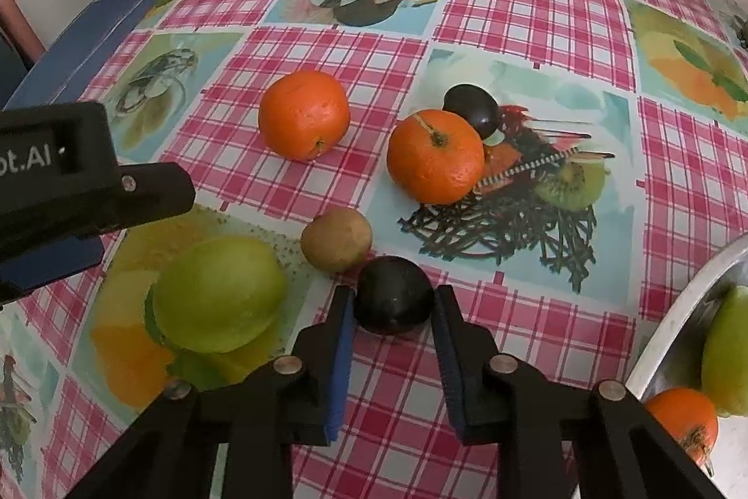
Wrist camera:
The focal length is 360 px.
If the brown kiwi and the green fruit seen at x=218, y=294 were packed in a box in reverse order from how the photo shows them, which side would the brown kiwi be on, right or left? Left
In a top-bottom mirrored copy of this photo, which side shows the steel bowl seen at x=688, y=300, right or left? Right
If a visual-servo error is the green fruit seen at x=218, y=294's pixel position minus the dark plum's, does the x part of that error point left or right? Left
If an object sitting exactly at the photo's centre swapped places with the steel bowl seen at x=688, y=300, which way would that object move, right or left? Right
